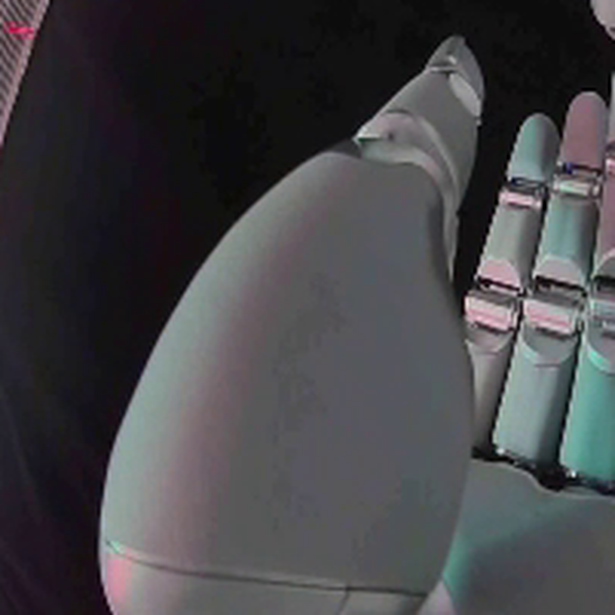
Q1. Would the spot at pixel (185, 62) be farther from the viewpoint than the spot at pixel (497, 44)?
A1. yep

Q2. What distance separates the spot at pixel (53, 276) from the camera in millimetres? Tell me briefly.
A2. Around 957 millimeters.

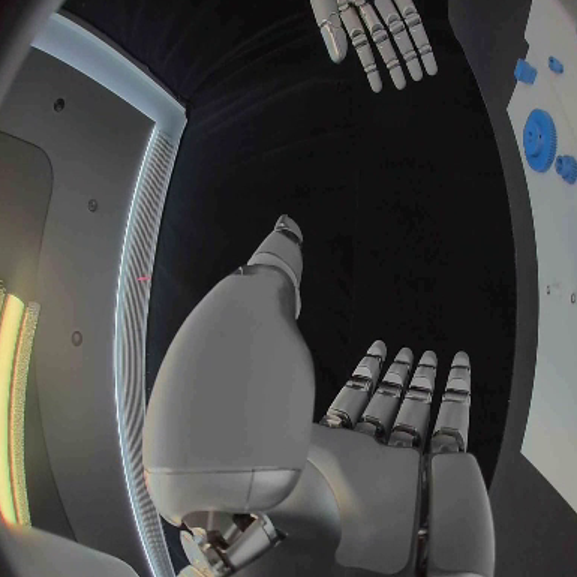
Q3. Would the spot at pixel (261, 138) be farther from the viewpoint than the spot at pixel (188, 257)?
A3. nope

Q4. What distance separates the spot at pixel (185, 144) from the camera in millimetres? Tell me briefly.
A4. Around 1174 millimeters.

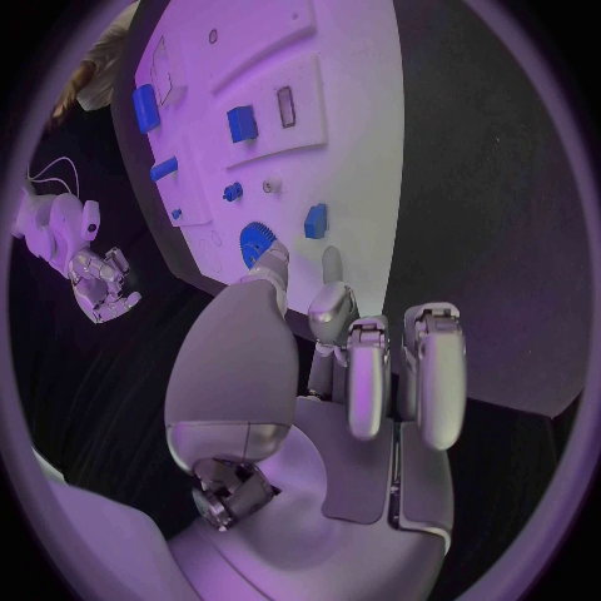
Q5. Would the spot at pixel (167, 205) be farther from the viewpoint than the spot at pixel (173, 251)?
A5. nope

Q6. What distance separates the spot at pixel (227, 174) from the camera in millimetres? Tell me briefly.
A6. Around 160 millimeters.

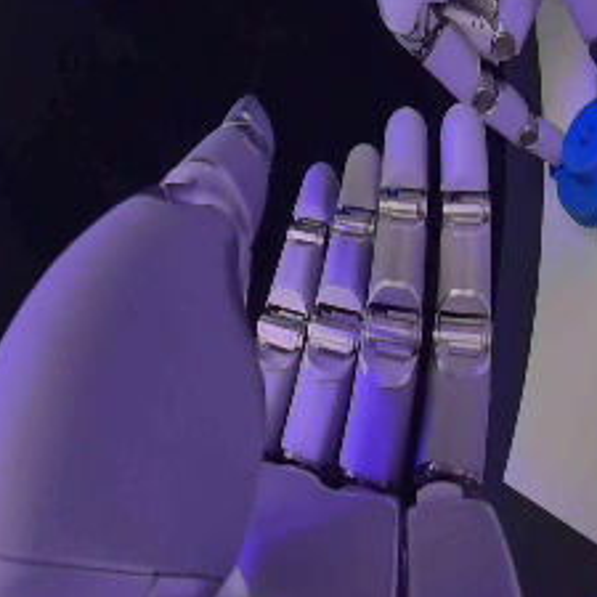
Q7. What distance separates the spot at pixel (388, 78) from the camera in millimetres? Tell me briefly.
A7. Around 583 millimeters.

